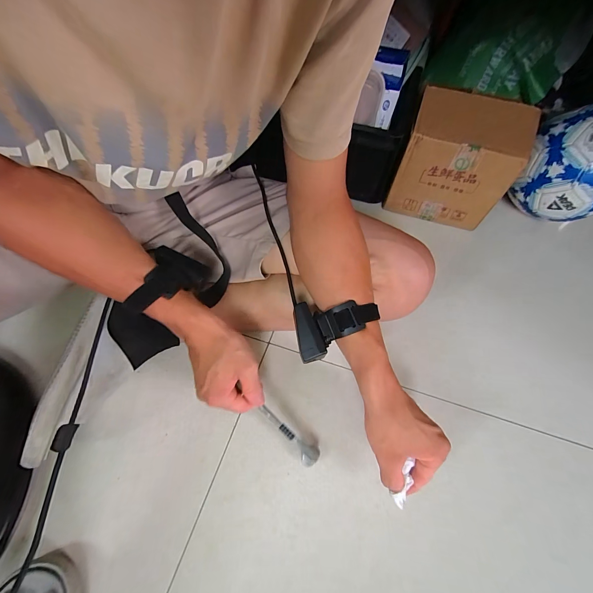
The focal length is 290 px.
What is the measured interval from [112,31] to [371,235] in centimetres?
30.9

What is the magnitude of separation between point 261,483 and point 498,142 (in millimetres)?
603

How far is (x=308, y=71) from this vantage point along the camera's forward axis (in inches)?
8.73

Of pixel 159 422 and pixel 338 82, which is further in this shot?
pixel 159 422

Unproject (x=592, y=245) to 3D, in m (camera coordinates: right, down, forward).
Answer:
(0.625, -0.108, 0.602)

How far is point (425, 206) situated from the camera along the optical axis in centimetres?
56.8

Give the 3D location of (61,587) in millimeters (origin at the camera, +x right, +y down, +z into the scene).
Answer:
(-239, 296, 289)

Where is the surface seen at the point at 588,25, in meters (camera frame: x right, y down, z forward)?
(0.553, -0.513, 0.539)

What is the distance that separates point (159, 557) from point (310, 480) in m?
0.185

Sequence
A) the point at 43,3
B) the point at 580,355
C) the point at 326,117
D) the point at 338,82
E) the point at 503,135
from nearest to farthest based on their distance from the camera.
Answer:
1. the point at 43,3
2. the point at 338,82
3. the point at 326,117
4. the point at 503,135
5. the point at 580,355

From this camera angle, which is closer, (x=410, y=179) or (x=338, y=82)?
(x=338, y=82)

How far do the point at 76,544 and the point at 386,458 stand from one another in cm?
36.1

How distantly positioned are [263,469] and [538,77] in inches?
33.24

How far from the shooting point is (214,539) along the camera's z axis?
0.328 metres

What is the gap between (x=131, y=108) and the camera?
196mm

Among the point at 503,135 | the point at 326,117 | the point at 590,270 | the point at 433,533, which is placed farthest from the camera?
the point at 590,270

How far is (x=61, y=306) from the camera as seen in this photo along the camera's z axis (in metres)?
0.465

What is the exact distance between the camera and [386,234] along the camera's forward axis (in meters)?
0.381

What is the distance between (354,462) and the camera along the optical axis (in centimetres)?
36.8

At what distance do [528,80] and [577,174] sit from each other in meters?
0.236

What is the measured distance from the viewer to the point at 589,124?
460 mm

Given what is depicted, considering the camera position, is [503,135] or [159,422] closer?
[159,422]

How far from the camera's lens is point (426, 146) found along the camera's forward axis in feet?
1.563
